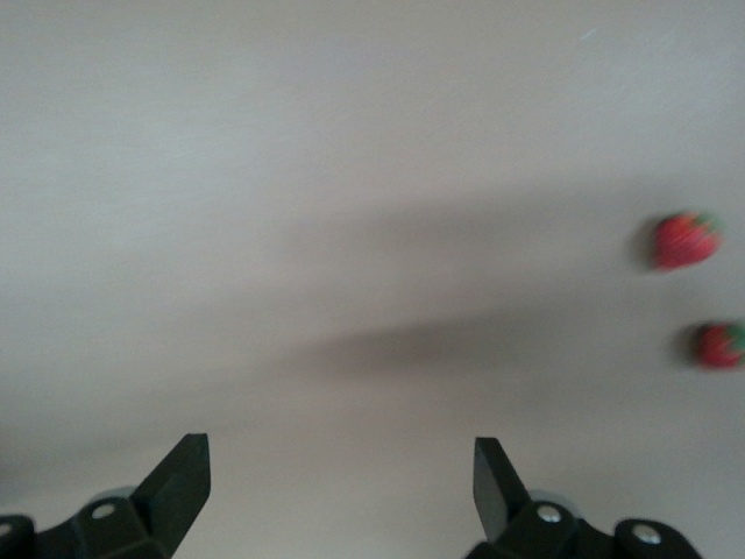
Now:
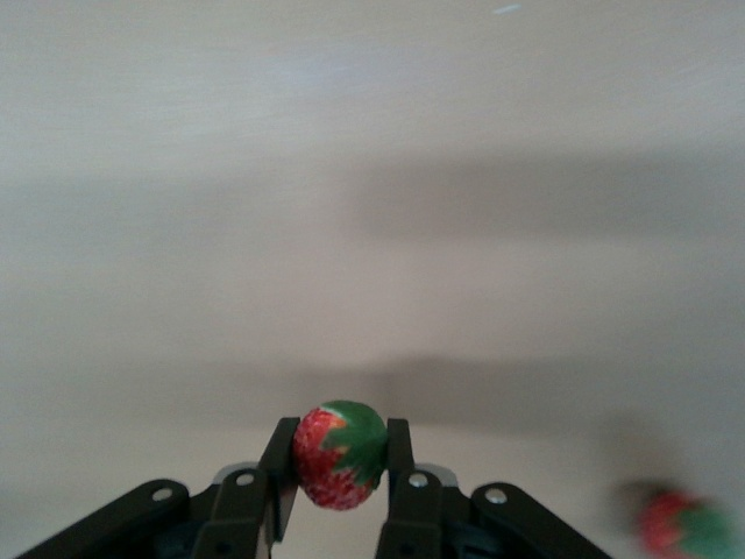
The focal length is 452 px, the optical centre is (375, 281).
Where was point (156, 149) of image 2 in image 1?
[372, 138]
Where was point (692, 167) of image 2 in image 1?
[702, 110]
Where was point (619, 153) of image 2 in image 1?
[662, 107]
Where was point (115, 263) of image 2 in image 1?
[337, 225]
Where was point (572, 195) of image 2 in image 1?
[638, 135]
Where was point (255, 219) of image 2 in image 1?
[442, 177]
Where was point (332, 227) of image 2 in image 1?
[494, 176]
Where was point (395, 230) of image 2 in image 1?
[535, 172]
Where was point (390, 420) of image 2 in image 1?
on the gripper
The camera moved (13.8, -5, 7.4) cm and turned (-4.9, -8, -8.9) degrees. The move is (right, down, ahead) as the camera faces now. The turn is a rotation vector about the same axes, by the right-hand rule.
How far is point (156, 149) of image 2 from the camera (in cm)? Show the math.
Same point in image 1: (372, 138)
Lens distortion: small
Without the rotation = (372, 138) rotated by (4.9, 8, 8.9) degrees = (463, 99)
Parallax in x = 463 - 156 = 307 px
Pixels from centre = 463 - 375 = 88 px
Depth = (focal length * move right - pixels from centre * move ahead) / parallax = (452 * 13.8 - 88 * 7.4) / 307 = (6237.6 - 651.2) / 307 = 5586.4 / 307 = 18.2 cm
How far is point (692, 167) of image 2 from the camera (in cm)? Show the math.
Same point in image 1: (702, 110)
Lens distortion: small
Without the rotation = (702, 110) rotated by (4.9, 8, 8.9) degrees = (855, 106)
Parallax in x = 855 - 692 = 163 px
Pixels from centre = 855 - 375 = 480 px
Depth = (focal length * move right - pixels from centre * move ahead) / parallax = (452 * 13.8 - 480 * 7.4) / 163 = (6237.6 - 3552) / 163 = 2685.6 / 163 = 16.5 cm
